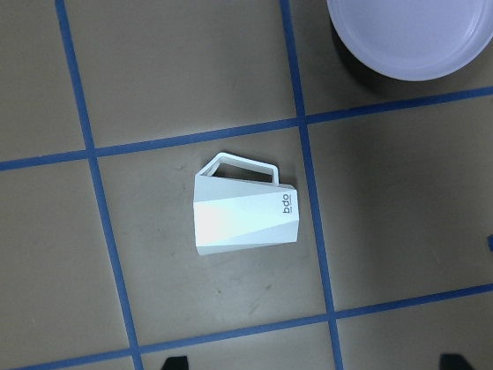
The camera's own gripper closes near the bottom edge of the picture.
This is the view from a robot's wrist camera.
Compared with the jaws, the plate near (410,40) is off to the right.
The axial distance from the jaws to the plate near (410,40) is 32.2 centimeters.
